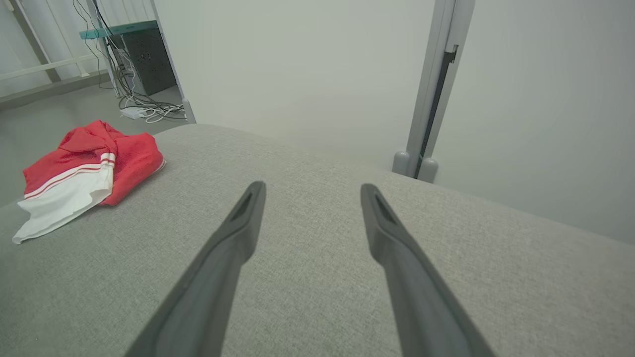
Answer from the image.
farther one between the spot at pixel <167, 18> and the spot at pixel <65, 85>:
the spot at pixel <65, 85>
distance camera to the spot at pixel <255, 158>:
40.2 cm
range to the spot at pixel <572, 340>:
16.2 cm
camera proximity the spot at pixel <344, 15> vs the spot at pixel <59, 63>:
the spot at pixel <344, 15>
